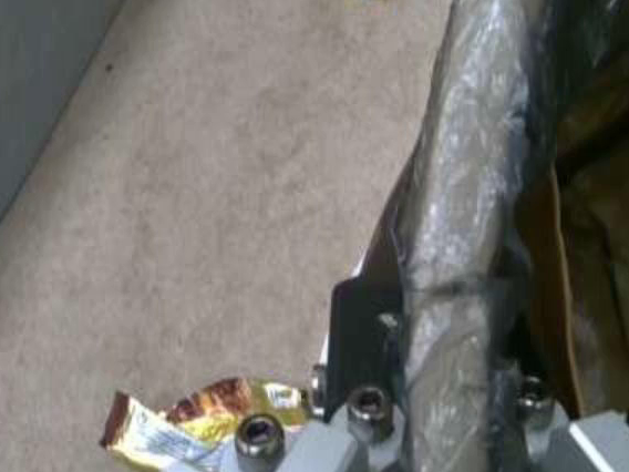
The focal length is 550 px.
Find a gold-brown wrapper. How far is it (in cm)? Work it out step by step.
Position in the image: (191, 431)
Edge pixels: (100, 441), (307, 414)
Size in pixels = √((307 - 100)² + (441 - 414)²) = 209 px
Real size ≈ 18.0 cm
Distance = focal length × real size / size in pixels = 550 × 18.0 / 209 = 47.4 cm
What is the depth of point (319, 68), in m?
0.73
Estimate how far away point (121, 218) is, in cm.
65.8
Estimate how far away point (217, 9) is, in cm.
83.3
